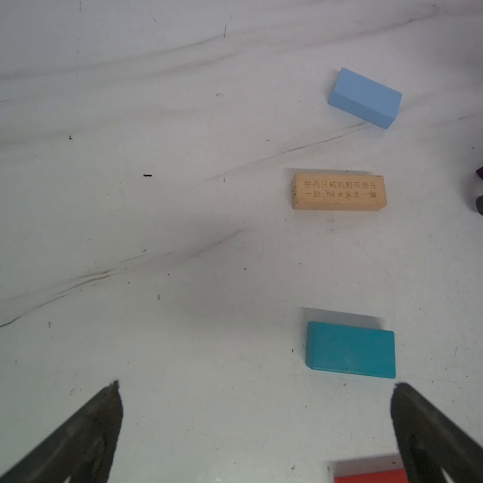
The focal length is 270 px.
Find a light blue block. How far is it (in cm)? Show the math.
Location: (360, 96)
Edge pixels: (334, 85), (397, 112)
Size in pixels = sqrt((397 - 334)^2 + (112 - 85)^2) = 69 px
True size: about 5.9 cm
Depth = focal length * true size / size in pixels = 270 * 5.9 / 69 = 23.1 cm
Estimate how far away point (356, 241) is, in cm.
21.7
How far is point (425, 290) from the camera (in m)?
0.213
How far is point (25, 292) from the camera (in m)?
0.181
